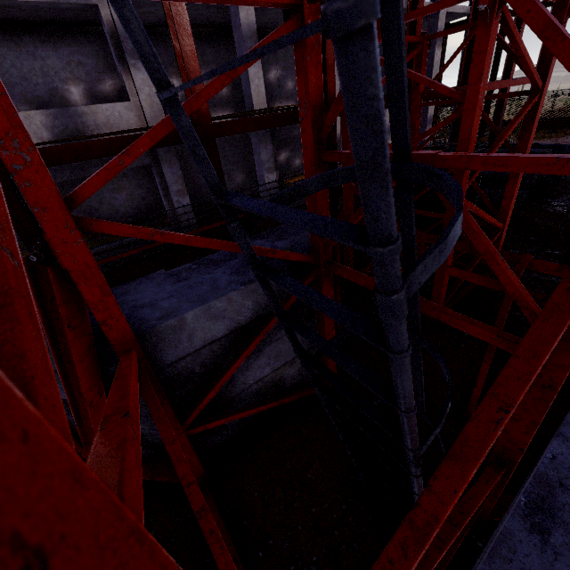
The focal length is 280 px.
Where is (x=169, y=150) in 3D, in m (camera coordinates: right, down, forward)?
(-3.94, -4.58, 9.73)

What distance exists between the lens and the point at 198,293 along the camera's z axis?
3.28 meters

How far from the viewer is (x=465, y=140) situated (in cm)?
411

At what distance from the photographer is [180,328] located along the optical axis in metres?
2.98

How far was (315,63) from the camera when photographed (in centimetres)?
254

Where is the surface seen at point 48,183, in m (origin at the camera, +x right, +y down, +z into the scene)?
(-1.47, -0.64, 1.78)

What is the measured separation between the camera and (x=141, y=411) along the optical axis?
11.1 ft

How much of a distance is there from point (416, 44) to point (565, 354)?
7248 mm

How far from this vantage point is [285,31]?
7.66 feet

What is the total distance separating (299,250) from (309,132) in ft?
5.01

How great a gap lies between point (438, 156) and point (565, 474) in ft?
6.31

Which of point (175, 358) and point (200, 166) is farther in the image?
point (175, 358)

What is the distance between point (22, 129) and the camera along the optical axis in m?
1.63

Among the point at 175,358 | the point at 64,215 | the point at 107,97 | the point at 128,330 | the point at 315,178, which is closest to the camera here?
the point at 315,178

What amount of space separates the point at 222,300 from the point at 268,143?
1048 cm

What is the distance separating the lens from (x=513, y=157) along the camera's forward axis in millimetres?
1652

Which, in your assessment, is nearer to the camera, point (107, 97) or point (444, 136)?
point (107, 97)

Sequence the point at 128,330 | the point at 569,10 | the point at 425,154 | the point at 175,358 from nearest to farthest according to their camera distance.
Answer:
the point at 425,154 < the point at 128,330 < the point at 175,358 < the point at 569,10

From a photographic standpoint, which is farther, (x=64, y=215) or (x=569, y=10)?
(x=569, y=10)

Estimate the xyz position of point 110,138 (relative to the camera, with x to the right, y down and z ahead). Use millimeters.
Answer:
(-3432, -2888, 5617)

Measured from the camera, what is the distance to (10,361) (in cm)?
36

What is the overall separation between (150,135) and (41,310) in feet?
5.35

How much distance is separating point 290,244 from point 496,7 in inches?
145
